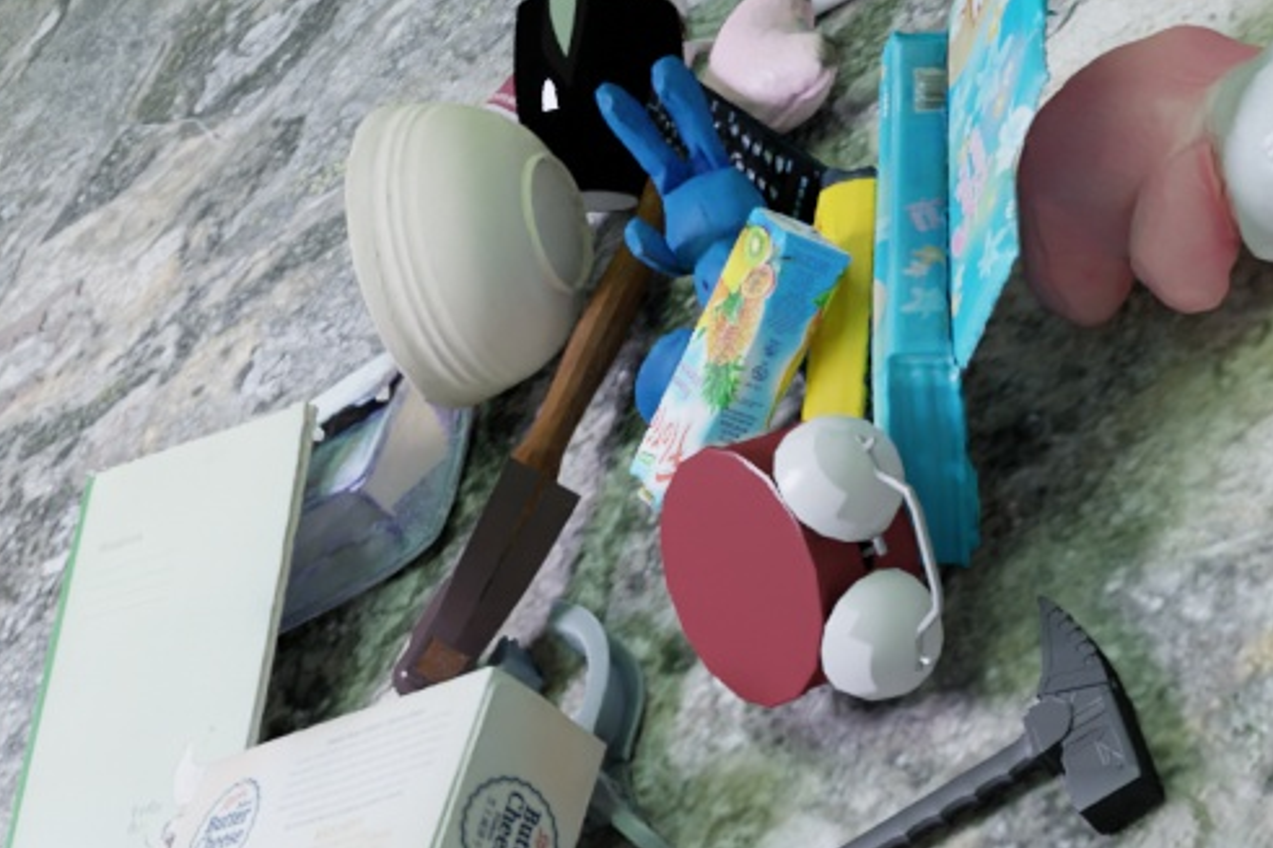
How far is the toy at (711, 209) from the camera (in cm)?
102.6
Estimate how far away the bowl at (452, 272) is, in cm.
112.9
